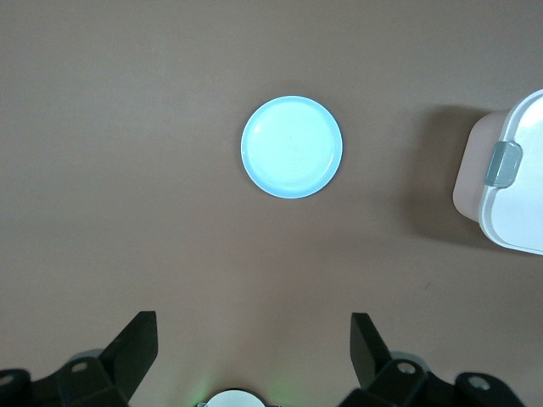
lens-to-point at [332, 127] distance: 60 cm
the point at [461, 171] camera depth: 60 cm
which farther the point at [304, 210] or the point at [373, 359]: the point at [304, 210]
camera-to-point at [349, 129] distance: 61 cm
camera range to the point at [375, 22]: 58 cm
